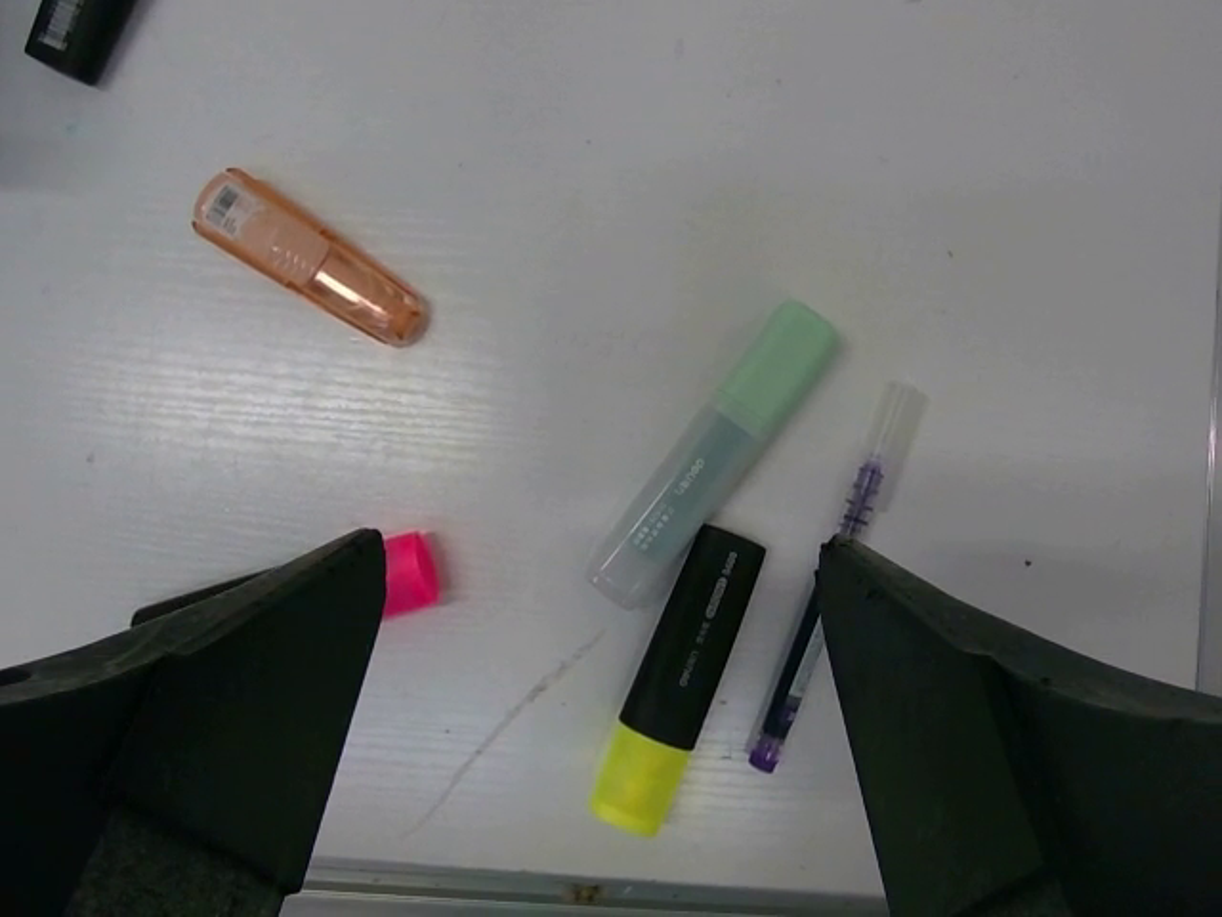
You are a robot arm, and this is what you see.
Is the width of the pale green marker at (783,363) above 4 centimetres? Nope.
